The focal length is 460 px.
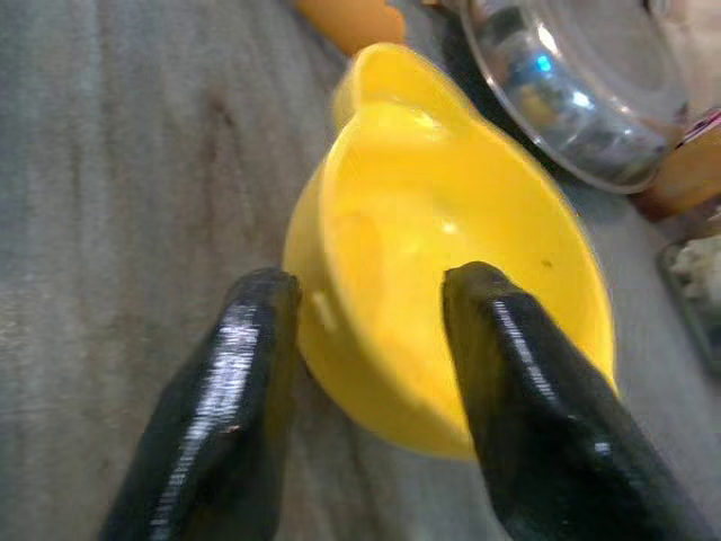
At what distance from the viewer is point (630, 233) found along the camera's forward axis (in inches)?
10.81

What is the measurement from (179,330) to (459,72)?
0.695 feet

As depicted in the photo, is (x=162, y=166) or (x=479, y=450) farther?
(x=162, y=166)

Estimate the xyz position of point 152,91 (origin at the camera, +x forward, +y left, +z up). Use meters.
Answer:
(0.152, 0.069, 0.057)

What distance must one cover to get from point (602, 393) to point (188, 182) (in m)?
0.129

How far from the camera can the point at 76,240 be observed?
0.123 meters

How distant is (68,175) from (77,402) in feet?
0.208

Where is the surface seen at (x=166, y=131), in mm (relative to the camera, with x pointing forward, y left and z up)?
(148, 63, 43)

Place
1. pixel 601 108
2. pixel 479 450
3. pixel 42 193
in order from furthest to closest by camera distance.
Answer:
pixel 601 108
pixel 42 193
pixel 479 450

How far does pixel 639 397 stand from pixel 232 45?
0.793 feet

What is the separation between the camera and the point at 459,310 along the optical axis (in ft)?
0.299

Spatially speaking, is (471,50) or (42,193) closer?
(42,193)

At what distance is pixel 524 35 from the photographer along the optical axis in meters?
0.245

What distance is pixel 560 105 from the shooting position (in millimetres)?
238

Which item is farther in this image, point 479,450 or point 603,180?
point 603,180

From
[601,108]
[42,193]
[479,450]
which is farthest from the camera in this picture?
[601,108]

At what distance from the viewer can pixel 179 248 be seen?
0.135 meters

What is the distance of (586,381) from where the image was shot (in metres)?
0.061

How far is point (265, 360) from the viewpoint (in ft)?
0.219

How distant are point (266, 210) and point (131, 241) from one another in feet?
0.143

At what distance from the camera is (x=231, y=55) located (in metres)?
0.174

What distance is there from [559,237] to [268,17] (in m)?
0.149

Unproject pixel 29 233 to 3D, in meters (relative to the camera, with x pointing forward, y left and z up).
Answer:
(0.118, 0.086, 0.007)
